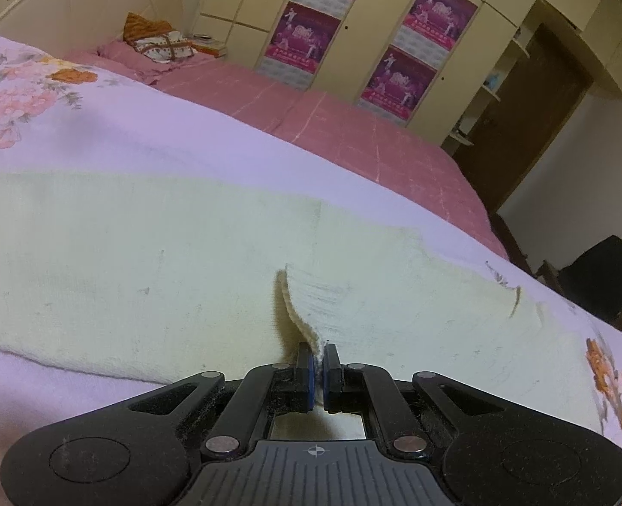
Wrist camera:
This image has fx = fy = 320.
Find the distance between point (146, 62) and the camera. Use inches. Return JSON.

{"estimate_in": 41.9}

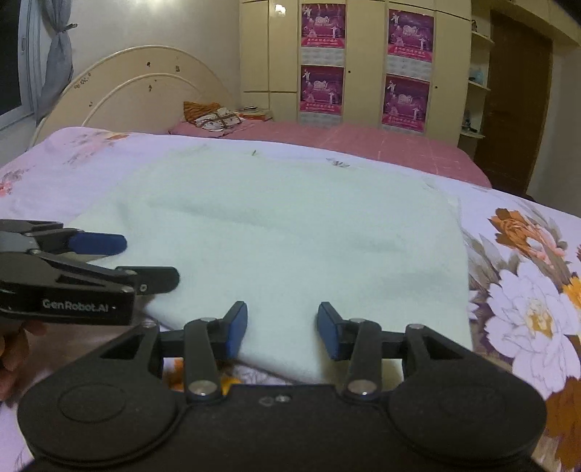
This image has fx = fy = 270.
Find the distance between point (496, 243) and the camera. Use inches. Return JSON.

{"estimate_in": 8.6}

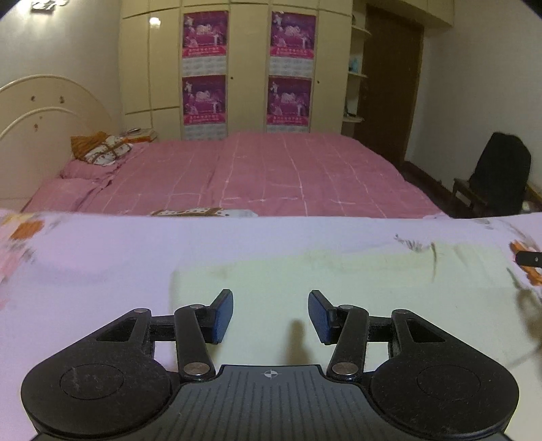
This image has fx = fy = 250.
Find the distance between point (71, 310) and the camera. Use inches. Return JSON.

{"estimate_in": 6.4}

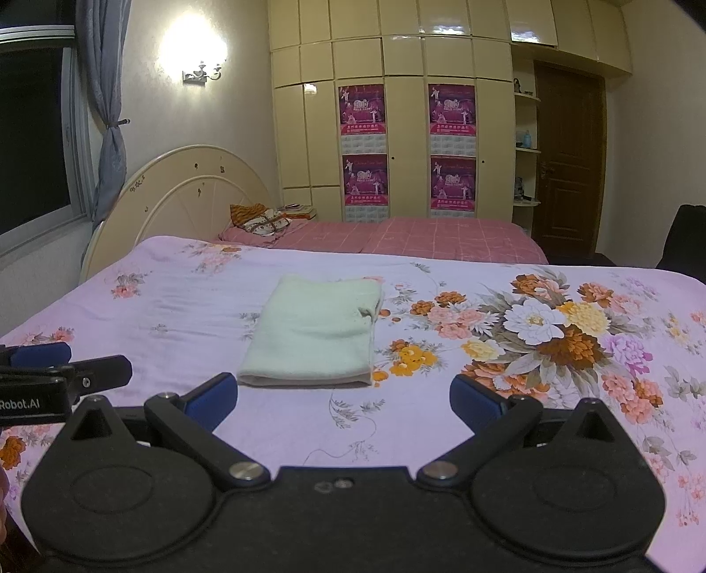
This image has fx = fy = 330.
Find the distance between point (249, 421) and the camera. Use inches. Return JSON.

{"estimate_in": 14.2}

